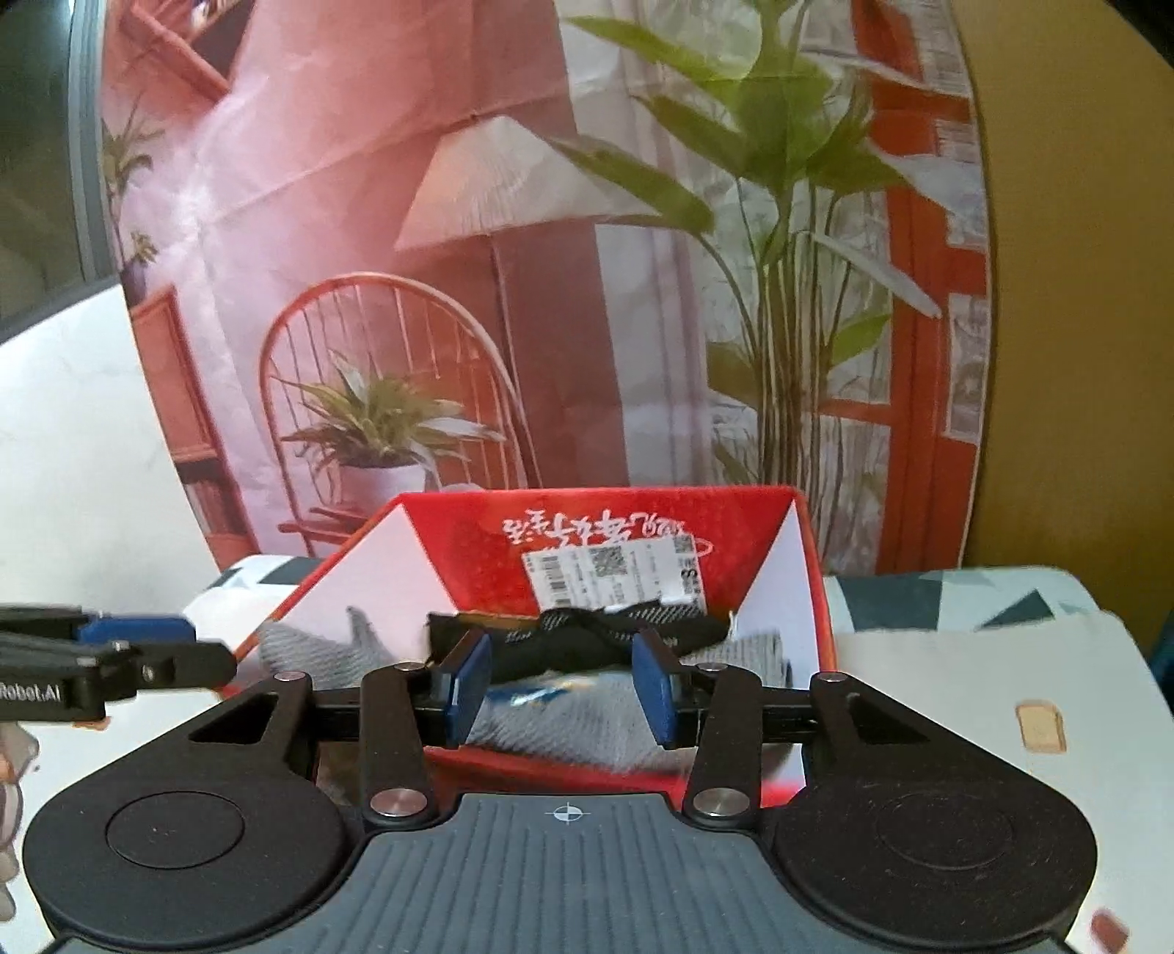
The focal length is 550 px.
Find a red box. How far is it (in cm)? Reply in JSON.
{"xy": [800, 586], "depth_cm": 27.5}
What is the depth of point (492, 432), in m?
0.639
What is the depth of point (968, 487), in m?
0.472
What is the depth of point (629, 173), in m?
0.449
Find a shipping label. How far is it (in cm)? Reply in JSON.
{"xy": [609, 572], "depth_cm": 40.7}
